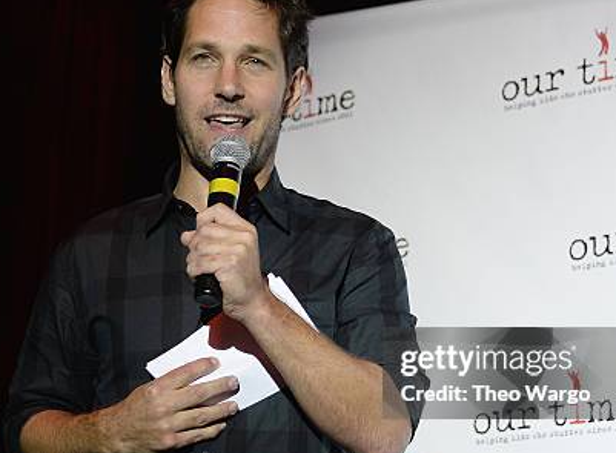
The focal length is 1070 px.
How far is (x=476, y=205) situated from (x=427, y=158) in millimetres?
234

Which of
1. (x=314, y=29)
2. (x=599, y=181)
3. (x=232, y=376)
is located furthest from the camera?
(x=314, y=29)

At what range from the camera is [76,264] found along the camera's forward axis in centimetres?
172

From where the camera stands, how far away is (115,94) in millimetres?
4182

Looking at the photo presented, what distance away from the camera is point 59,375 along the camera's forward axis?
162cm

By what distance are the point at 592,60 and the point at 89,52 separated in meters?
1.90

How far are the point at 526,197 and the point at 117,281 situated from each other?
1.93 metres

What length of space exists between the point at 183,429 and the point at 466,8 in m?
2.51

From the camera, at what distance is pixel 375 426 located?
1.44 m

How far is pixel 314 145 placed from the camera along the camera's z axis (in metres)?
3.66

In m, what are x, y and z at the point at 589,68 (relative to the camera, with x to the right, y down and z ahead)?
(0.88, -0.49, 3.36)

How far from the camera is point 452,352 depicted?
10.6 ft

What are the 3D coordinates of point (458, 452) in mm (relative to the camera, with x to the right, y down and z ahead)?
(447, 670, 3152)

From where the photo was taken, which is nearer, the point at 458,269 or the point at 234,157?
the point at 234,157

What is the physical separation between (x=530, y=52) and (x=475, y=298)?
2.71 ft

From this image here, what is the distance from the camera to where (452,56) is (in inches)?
140

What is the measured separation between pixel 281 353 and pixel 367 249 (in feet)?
1.15

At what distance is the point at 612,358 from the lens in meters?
3.06

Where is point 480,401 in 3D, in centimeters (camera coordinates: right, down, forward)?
(51, 52, 318)

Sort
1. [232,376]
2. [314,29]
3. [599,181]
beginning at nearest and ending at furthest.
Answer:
[232,376] < [599,181] < [314,29]

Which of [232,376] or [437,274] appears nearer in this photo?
[232,376]

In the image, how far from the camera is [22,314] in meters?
3.70

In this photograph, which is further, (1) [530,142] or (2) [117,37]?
(2) [117,37]
